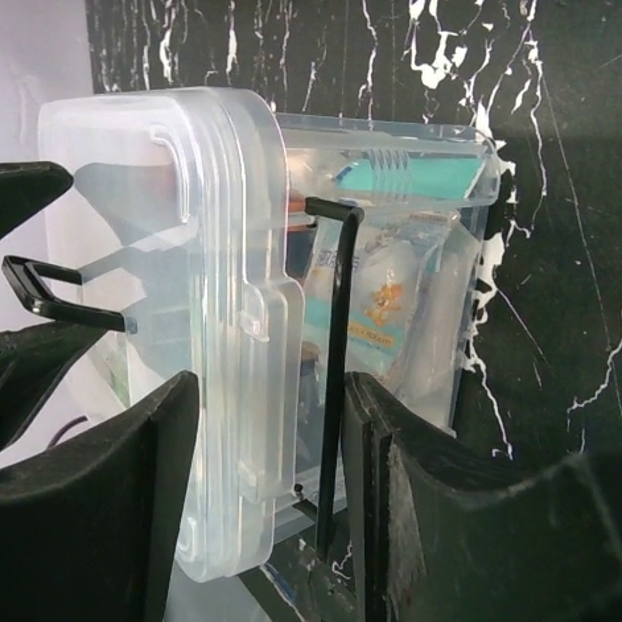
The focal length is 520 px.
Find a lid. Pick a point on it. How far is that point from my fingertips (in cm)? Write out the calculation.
Where the fingertips would meet: pixel (269, 380), depth ≈ 14.9 cm
Lid: pixel (169, 223), depth ≈ 16.1 cm
Forward = object depth − fingertip depth = 16.1 − 14.9 = 1.2 cm
Right of the fingertips ≈ -3.2 cm
Down from the fingertips ≈ -4.7 cm
Straight-line distance = √(forward² + right² + down²) = √(1.2² + (-3.2)² + (-4.7)²) = 5.8 cm
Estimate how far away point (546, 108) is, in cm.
18.6
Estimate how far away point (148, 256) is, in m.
0.181
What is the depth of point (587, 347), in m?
0.188
